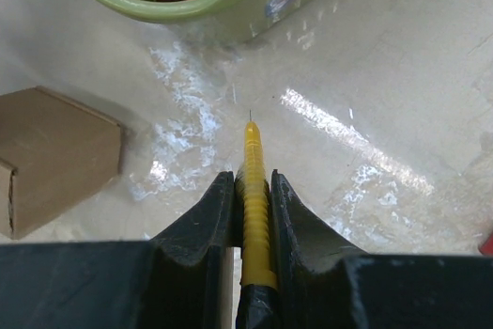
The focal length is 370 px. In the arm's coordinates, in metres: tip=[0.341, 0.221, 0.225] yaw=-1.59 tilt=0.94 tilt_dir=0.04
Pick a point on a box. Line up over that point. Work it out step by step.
Box: pixel (45, 153)
Spot straight below the gripper: (275, 167)
Error right in the picture ≈ -0.166 m
Error up in the picture ≈ 0.013 m
Picture right, in the arm's axes = (cos(yaw), sin(yaw)) = (cos(-1.59), sin(-1.59)) = (-0.019, -1.000)
Picture up, in the arm's axes = (-sin(yaw), cos(yaw)) = (1.000, -0.019)
Move = error right × picture right + error up × picture up = -0.166 × (-0.019, -1.000) + 0.013 × (1.000, -0.019) = (0.016, 0.166) m
Goal = tip + move = (0.341, 0.221) + (0.016, 0.166) = (0.357, 0.387) m
Length of the move = √(0.016² + 0.166²) = 0.167 m
Already lined up (within 0.02 m)? 0.167 ≥ 0.02, so no
